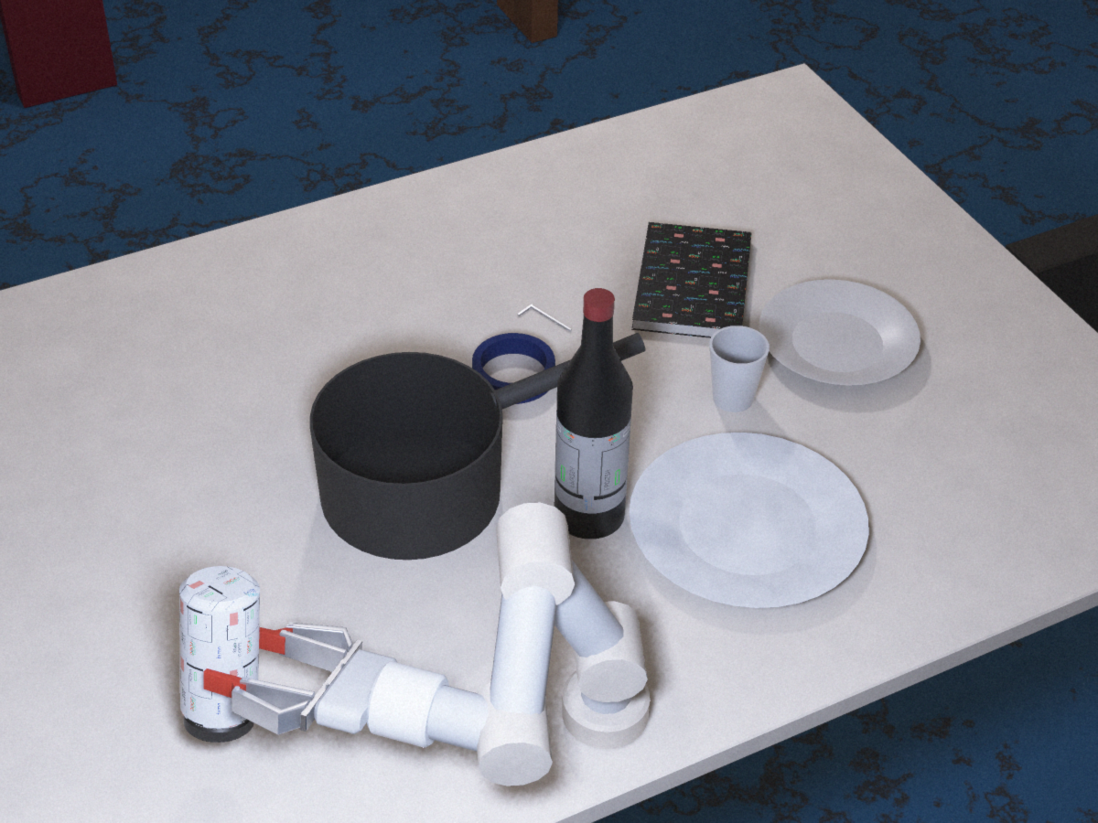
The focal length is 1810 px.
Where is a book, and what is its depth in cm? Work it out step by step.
Position in the image: (692, 280)
Endpoints: (640, 276), (746, 286)
Size in the image = sqrt((746 - 640)**2 + (286 - 276)**2) = 106 px
Real size ~ 12.8 cm
Distance = focal length * real size / size in the image = 1810 * 12.8 / 106 = 218.6 cm
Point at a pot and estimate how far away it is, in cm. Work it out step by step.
Position in the image: (416, 443)
Endpoints: (431, 557), (441, 355)
Size in the image = sqrt((441 - 431)**2 + (557 - 355)**2) = 202 px
Real size ~ 22.2 cm
Distance = focal length * real size / size in the image = 1810 * 22.2 / 202 = 198.9 cm
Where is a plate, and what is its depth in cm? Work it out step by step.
Position in the image: (748, 519)
Endpoints: (630, 520), (867, 520)
Size in the image = 867 - 630 = 237 px
Real size ~ 25.1 cm
Distance = focal length * real size / size in the image = 1810 * 25.1 / 237 = 191.7 cm
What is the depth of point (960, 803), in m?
2.417
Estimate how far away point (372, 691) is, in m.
1.572
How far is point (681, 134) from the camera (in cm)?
244.5
